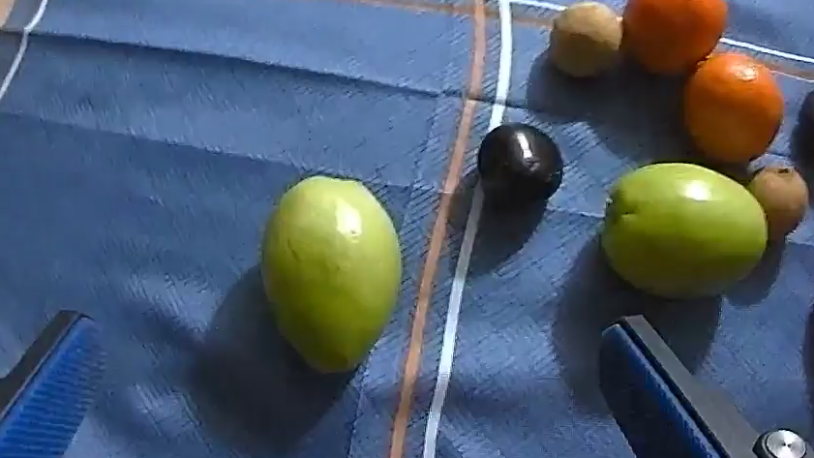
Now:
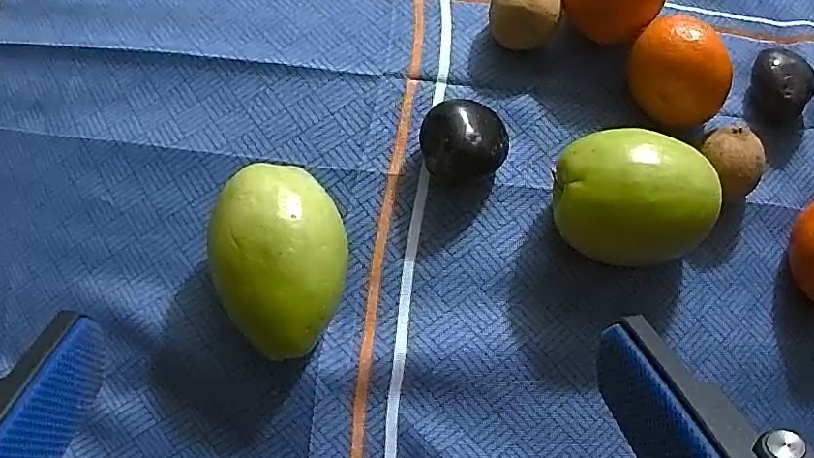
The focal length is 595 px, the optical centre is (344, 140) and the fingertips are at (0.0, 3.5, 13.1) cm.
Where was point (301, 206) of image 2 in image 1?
[360, 222]
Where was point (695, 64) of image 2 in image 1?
[747, 102]
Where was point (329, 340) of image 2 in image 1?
[375, 354]
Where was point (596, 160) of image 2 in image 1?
[650, 193]
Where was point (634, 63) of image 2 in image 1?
[689, 97]
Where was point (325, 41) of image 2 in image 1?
[385, 54]
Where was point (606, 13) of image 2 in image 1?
[664, 45]
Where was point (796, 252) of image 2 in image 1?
out of view
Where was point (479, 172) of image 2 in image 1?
[534, 197]
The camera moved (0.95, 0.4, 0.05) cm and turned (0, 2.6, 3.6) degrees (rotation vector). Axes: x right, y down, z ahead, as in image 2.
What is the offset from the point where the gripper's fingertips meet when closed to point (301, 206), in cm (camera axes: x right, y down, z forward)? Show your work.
In image 1: (360, 222)
Lens distortion: small
With the camera's turn undone = (360, 222) rotated by (0, -2.6, -3.6) degrees = (338, 222)
Shift in x = 338 - 301 = 37 px
Pixels from centre = 338 - 344 = -6 px
Depth = (focal length * move right - pixels from centre * move ahead) / shift = (595 * 0.95 - (-6) * 0.05) / 37 = (565.25 - (-0.3)) / 37 = 565.55 / 37 = 15.3 cm
Right of the camera = (x - centre x) * depth / focal length = (301 - 344) * 15.3 / 595 = -1.1 cm
Down from the camera = (y - centre y) * depth / focal length = (206 - 140) * 15.3 / 595 = 1.7 cm
From the fingertips = (right, down, depth) - fingertips = (-1.1, 1.7, 15.3) - (0.0, 3.5, 13.1) = (-1.1, -1.8, 2.2) cm
If I closed now, would that point be between the fingertips? no
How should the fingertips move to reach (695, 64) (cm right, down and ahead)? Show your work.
In image 1: (747, 102)
Lens distortion: significant, but it mostly cancels in the depth
With the camera's turn undone = (747, 102) rotated by (0, -2.6, -3.6) degrees = (706, 79)
Shift in y = 79 - 64 = 15 px
Pixels from centre = 79 - 140 = -61 px
Depth = (focal length * move down - pixels from centre * move ahead) / shift = (595 * 0.4 - (-61) * 0.05) / 15 = (238 - (-3.05)) / 15 = 241.05 / 15 = 16.1 cm
Right of the camera: about 10.9 cm
Down from the camera: about -2.4 cm
From the fingertips = (right, down, depth) - fingertips = (10.9, -2.4, 16.1) - (0.0, 3.5, 13.1) = (10.9, -5.9, 3.0) cm
If I closed now, would that point be between the fingertips? no
